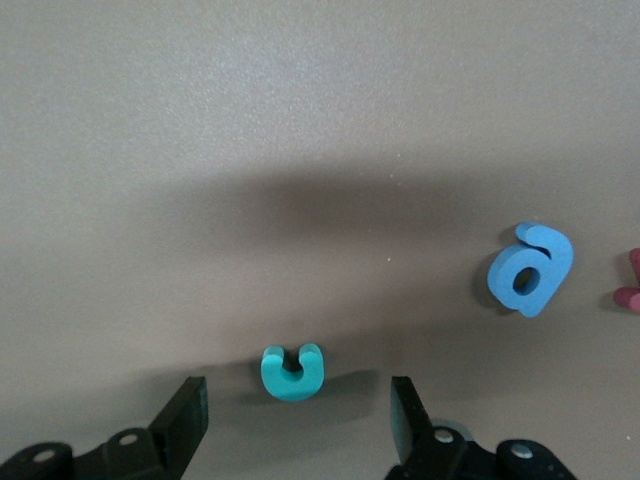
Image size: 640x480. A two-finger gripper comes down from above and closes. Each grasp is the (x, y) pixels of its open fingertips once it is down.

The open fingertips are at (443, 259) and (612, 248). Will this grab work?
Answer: Yes

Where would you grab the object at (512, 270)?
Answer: [[478, 237], [573, 296]]

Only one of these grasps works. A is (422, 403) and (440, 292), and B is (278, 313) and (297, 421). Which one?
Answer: B

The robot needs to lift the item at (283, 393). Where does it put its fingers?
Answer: [[238, 373], [349, 364]]

